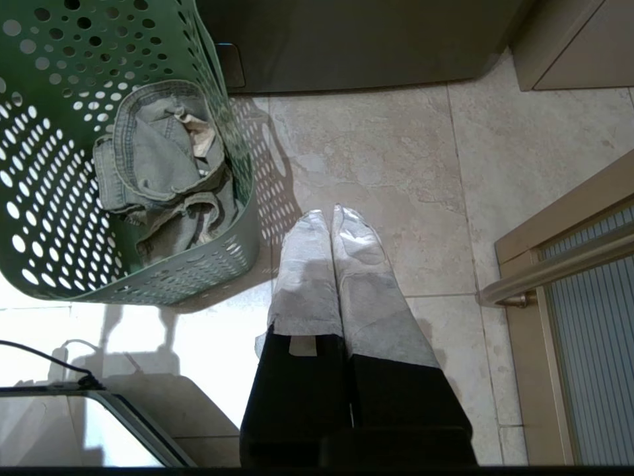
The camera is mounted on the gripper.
farther of pixel <539, 226> and pixel <590, 63> - Pixel <590, 63>
lens-to-pixel <208, 170> distance - 0.717m
lens-to-pixel <53, 153> distance - 0.600m
pixel <481, 82> vs pixel <157, 250> depth delta - 0.114m
depth to pixel <193, 194> - 0.665m
